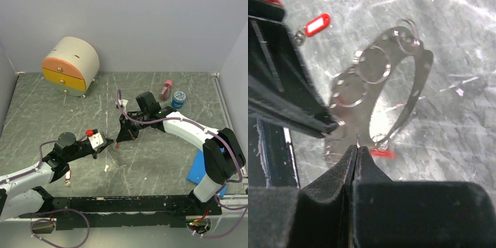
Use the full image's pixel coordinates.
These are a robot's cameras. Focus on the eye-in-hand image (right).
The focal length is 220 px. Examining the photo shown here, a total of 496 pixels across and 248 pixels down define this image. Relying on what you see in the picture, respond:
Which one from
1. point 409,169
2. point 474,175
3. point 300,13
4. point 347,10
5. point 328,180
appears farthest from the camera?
point 300,13

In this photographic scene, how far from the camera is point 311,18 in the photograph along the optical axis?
347mm

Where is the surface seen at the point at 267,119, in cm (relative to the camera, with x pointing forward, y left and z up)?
(12.9, 6.0, 0.3)

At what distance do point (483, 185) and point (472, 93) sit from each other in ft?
0.311

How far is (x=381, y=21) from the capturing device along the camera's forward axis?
0.290 m

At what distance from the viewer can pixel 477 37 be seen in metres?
0.236

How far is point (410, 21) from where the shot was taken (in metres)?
0.271

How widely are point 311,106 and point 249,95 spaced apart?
34 mm

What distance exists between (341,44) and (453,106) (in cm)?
17.8

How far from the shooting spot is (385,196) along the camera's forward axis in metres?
0.033

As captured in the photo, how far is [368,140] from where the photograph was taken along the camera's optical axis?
0.293 m

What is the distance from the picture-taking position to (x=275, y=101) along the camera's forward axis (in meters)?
0.121

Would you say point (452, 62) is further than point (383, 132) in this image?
No

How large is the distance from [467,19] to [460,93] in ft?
0.265

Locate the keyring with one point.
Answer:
(414, 88)

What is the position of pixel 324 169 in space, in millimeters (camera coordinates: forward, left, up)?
(321, 69, -65)

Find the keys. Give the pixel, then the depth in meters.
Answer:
(383, 153), 0.279 meters

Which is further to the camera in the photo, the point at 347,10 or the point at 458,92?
the point at 347,10

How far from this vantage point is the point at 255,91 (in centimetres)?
11.7
